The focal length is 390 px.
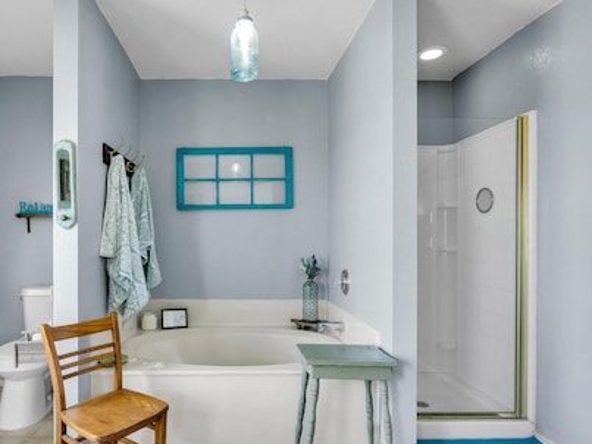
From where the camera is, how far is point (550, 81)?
2.43 metres

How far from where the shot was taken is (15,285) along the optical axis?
268 cm

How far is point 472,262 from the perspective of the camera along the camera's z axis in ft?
10.0

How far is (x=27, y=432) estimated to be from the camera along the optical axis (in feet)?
6.71

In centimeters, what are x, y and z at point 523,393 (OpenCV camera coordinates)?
(130, 101, 248)

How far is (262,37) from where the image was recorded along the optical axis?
2.48 meters

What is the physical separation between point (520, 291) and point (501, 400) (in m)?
0.74

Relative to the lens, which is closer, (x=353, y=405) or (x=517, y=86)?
(x=353, y=405)

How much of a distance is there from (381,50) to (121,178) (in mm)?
1556

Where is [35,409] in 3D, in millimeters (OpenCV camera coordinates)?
(-1628, 1173, 2159)

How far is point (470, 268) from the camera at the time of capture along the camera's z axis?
3.07 m

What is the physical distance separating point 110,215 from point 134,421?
1086 mm

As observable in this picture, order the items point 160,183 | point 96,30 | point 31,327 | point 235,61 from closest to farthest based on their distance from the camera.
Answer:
point 235,61, point 96,30, point 31,327, point 160,183

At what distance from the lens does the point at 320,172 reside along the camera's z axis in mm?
3206

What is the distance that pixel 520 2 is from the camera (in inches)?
92.4

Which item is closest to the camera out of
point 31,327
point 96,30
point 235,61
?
point 235,61

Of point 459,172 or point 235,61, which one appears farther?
point 459,172

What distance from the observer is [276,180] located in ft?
10.3

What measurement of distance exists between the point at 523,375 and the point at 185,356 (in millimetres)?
2115

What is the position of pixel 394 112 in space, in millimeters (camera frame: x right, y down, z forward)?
(441, -511, 1974)

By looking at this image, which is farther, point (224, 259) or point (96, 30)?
point (224, 259)

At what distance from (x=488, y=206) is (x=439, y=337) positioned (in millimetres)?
1061

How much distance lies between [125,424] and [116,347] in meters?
0.41
